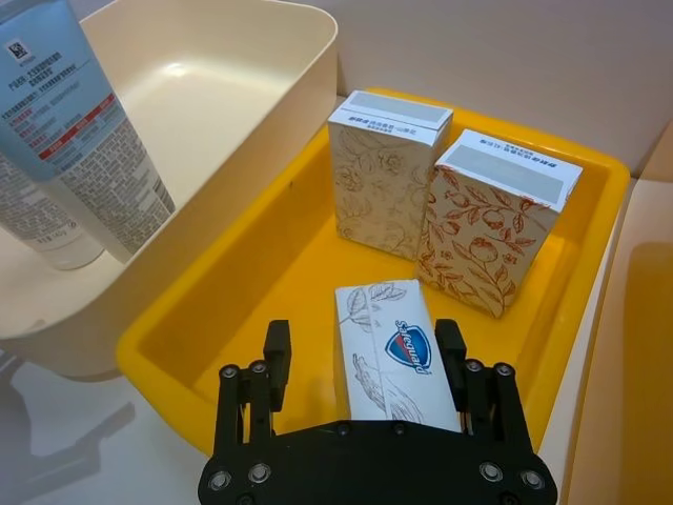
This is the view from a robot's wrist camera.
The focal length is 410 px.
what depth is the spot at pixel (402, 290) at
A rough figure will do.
6 inches.

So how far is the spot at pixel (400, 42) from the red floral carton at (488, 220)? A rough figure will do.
8 inches.

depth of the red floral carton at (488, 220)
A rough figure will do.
8 inches.

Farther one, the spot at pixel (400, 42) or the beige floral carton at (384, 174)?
The spot at pixel (400, 42).

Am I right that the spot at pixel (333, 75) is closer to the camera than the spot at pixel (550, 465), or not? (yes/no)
No.

